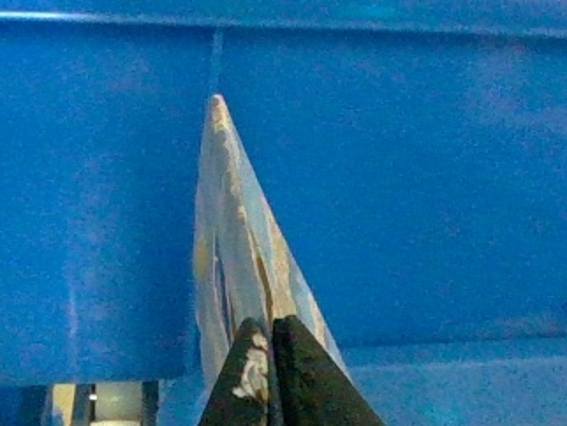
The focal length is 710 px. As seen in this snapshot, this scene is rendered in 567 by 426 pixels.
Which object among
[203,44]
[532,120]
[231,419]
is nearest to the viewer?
[231,419]

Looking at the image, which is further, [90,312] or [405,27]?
[90,312]

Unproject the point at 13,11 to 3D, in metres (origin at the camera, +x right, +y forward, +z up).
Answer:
(-0.080, 0.202, 0.060)

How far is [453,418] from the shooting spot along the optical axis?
1.007ft

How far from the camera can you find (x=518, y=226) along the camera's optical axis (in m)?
0.29

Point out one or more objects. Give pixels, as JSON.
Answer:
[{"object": "bag", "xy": [233, 213]}]

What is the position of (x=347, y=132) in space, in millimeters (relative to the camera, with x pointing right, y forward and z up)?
(22, 252, 28)

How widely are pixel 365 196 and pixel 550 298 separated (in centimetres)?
10.6

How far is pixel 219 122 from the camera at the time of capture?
18.6 cm

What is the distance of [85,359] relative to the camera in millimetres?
285

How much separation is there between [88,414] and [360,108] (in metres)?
0.18

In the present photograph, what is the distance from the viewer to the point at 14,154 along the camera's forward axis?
0.756 feet

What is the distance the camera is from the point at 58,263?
10.12 inches

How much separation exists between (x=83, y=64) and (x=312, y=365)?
16.3 cm

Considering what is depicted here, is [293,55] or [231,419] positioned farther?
[293,55]

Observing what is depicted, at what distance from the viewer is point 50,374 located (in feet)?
0.94

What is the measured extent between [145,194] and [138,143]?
0.02m

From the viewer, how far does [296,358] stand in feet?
0.28
